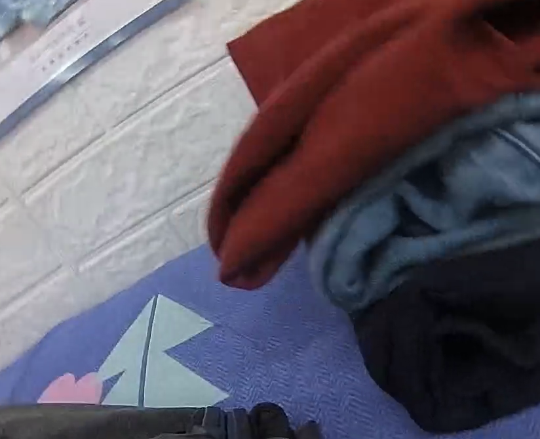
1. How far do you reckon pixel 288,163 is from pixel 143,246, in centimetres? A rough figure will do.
Around 28 cm, point to point.
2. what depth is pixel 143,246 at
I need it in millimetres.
Close to 385 mm.
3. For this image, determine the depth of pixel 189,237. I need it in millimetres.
Estimated at 384 mm.
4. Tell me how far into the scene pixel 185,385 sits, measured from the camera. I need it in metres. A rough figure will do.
About 0.20 m.
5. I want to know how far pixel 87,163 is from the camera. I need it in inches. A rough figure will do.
Roughly 14 in from the viewpoint.
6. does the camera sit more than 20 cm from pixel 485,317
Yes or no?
no
